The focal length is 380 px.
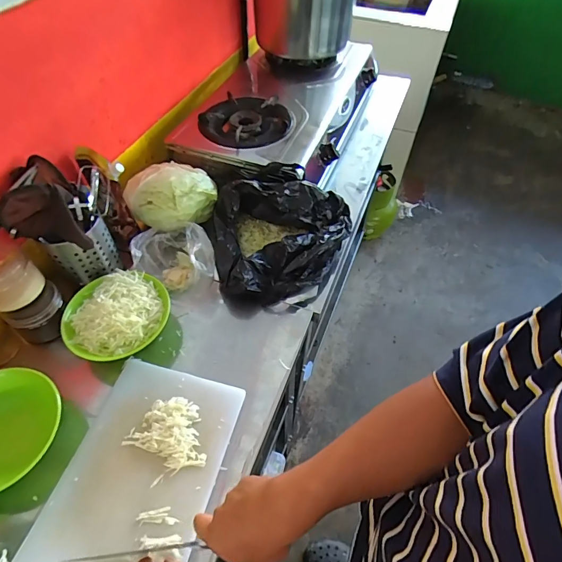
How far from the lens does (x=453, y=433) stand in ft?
1.19

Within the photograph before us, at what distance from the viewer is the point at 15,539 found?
2.232ft

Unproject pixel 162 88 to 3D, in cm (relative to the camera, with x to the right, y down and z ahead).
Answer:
(-29.3, -47.3, 94.8)

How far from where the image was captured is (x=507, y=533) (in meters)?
0.23

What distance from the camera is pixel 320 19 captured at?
3.045 ft

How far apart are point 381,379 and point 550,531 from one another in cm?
126.7

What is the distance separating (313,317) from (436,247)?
1.33 metres

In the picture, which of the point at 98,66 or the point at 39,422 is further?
the point at 98,66

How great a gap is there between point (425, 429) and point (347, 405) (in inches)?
41.43

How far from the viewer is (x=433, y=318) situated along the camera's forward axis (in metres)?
1.57

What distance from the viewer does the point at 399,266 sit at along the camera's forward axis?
5.780 ft

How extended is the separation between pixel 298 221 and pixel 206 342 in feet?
0.96

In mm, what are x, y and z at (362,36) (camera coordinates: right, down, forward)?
(262, -787, 1237)

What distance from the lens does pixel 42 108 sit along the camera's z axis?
0.67 meters

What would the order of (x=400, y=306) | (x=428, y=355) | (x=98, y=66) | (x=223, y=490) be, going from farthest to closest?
1. (x=400, y=306)
2. (x=428, y=355)
3. (x=98, y=66)
4. (x=223, y=490)

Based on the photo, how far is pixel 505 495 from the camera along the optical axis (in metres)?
0.24

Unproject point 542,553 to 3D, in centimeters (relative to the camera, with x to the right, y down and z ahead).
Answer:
(14.0, 14.6, 20.6)

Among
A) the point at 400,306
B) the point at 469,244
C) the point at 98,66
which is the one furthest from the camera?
the point at 469,244

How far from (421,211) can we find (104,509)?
190.1cm

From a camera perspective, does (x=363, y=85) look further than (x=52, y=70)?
Yes

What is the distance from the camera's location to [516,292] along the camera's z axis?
1.61 m

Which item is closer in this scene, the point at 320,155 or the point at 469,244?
the point at 320,155

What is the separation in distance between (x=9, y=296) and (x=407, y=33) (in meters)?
1.31
